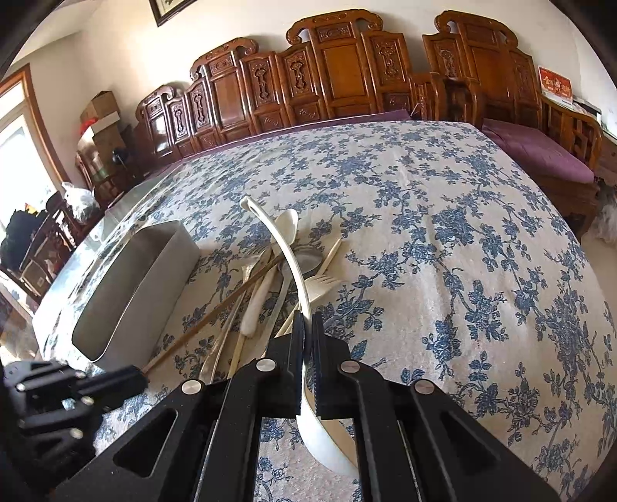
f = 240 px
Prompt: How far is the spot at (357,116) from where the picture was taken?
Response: ~102.0 centimetres

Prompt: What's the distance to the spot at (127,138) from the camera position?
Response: ~145.5 centimetres

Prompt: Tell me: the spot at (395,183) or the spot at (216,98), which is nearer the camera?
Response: The spot at (395,183)

